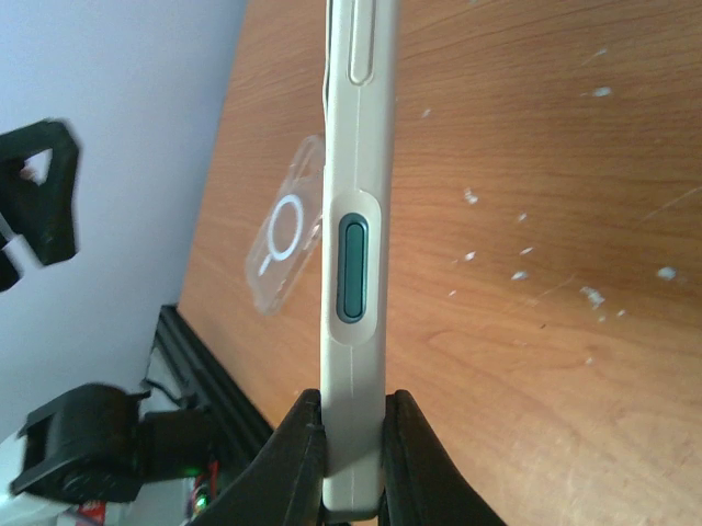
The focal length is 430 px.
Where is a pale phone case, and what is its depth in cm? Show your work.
Position in the image: (362, 26)
Endpoints: (322, 259), (387, 261)
Span in pixels = sqrt((387 - 322)^2 + (261 - 259)^2) = 65 px
True span: about 1.1 cm
Distance = focal length * true span / span in pixels = 430 * 1.1 / 65 = 7.3 cm
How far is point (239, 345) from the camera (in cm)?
42.4
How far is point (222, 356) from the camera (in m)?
0.46
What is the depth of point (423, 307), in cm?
23.9
